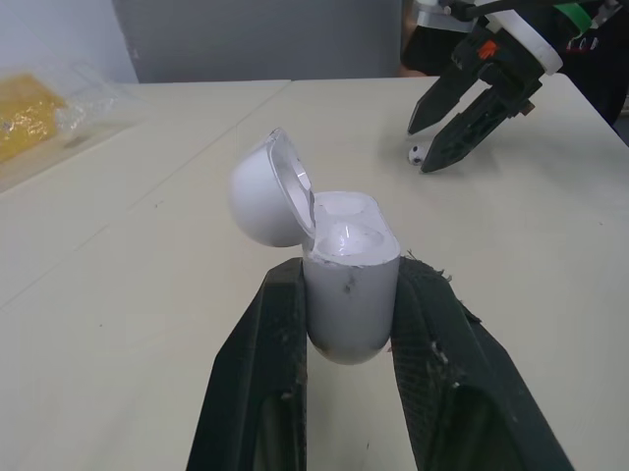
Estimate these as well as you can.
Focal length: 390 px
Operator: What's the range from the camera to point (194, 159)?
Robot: 383 millimetres
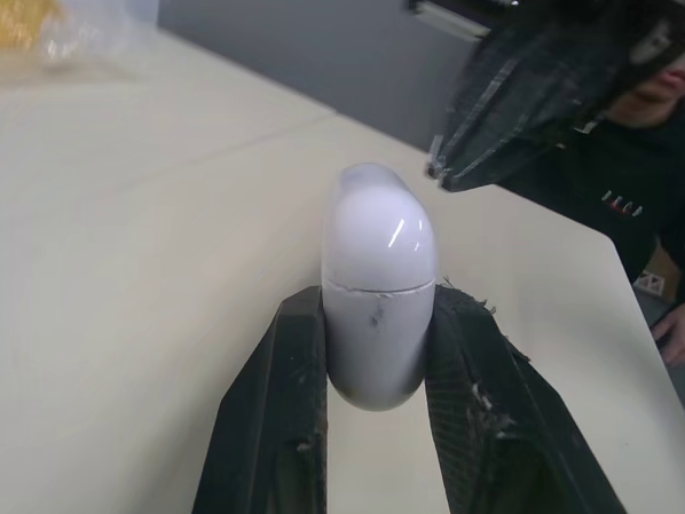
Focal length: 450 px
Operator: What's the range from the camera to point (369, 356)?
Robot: 76 millimetres
